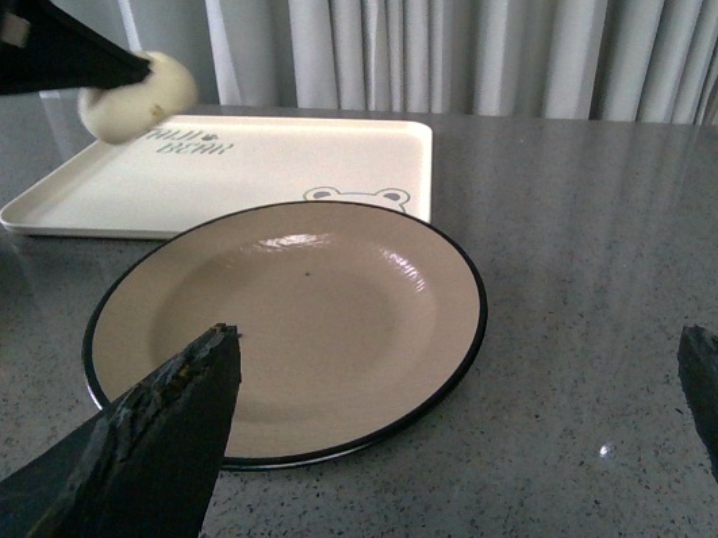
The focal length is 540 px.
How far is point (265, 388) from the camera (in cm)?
29.1
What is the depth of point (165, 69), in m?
0.305
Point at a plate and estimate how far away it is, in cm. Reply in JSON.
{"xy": [354, 302], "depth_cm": 34.4}
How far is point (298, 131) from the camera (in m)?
0.640
